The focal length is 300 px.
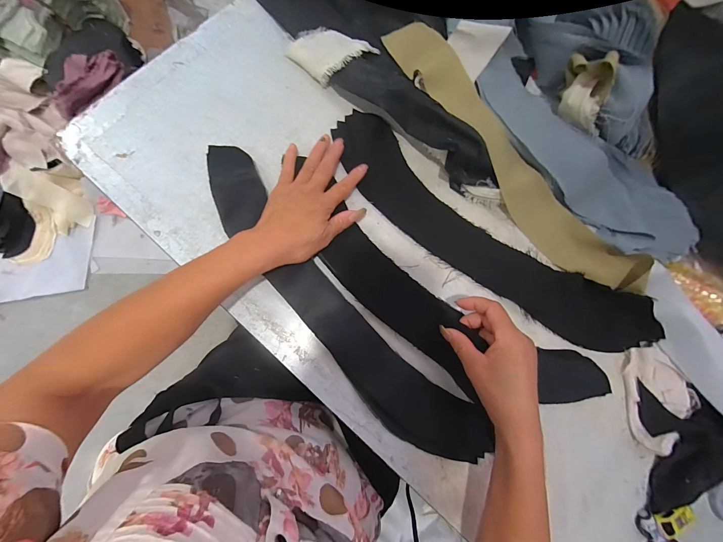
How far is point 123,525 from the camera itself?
0.17m

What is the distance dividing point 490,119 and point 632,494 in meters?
0.49

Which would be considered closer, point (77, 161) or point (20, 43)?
point (77, 161)

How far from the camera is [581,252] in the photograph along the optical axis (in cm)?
38.3

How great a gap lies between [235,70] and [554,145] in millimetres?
402

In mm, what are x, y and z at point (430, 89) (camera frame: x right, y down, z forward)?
(83, -218, 366)

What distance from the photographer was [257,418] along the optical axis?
1.177 ft

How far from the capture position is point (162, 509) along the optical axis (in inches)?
7.01

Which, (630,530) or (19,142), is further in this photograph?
(19,142)

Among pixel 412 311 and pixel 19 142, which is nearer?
pixel 412 311

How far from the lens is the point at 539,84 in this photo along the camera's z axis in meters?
0.42

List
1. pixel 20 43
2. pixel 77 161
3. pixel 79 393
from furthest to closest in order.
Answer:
pixel 20 43 → pixel 77 161 → pixel 79 393

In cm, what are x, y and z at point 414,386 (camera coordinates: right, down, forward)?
(6.2, 13.4, 35.2)

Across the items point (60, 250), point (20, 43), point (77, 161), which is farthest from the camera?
point (60, 250)

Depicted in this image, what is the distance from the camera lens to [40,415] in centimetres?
20.6

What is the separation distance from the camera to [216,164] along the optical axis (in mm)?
354

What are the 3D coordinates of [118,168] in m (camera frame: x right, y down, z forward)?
(-0.280, -0.119, 0.350)

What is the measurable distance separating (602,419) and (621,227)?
239mm

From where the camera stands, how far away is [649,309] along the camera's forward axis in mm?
378

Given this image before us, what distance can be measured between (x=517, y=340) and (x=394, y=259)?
0.523 feet

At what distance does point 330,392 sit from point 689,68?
0.56 metres

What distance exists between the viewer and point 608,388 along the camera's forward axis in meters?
0.38

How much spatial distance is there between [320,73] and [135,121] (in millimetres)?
228
